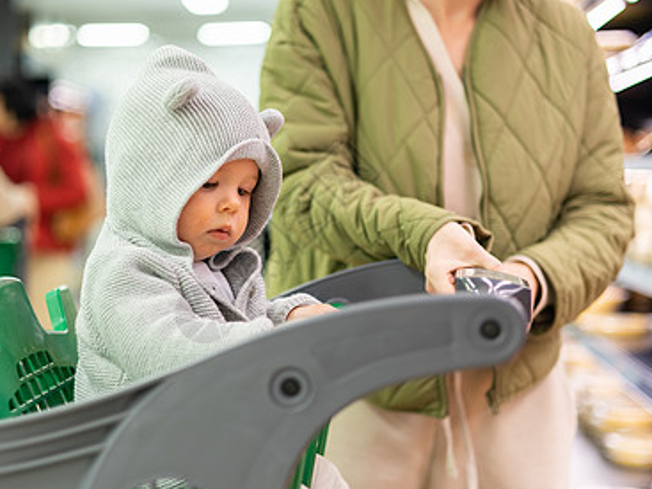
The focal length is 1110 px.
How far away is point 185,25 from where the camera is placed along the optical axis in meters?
17.5

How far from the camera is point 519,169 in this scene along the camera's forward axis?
1734 millimetres

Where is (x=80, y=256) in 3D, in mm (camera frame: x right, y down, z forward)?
(-2682, 136, 12050)

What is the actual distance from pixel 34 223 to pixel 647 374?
378 cm

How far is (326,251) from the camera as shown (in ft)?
5.71

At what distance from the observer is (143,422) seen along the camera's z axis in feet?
3.15

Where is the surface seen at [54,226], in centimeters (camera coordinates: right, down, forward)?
(-155, -10, 628)

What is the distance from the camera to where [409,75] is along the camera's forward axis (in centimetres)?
174

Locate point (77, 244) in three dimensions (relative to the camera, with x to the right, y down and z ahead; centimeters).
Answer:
(-154, 0, 684)

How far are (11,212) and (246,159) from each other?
2301 millimetres

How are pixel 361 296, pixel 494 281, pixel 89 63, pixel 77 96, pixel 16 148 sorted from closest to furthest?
1. pixel 494 281
2. pixel 361 296
3. pixel 16 148
4. pixel 77 96
5. pixel 89 63

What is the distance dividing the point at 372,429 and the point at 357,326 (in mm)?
902

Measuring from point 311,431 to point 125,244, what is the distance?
1.55 feet

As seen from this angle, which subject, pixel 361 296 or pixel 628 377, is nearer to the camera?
pixel 361 296

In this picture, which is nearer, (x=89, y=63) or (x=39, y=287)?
(x=39, y=287)

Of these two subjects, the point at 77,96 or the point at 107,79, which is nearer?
the point at 77,96

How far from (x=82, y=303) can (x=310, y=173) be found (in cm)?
48

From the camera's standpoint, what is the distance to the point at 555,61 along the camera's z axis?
5.95ft

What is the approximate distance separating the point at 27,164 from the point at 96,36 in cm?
1292

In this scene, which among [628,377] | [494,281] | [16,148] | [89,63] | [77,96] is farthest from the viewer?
[89,63]

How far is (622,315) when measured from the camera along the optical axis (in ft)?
14.6

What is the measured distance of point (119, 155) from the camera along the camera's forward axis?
135 cm

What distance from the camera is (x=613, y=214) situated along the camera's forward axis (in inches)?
71.6
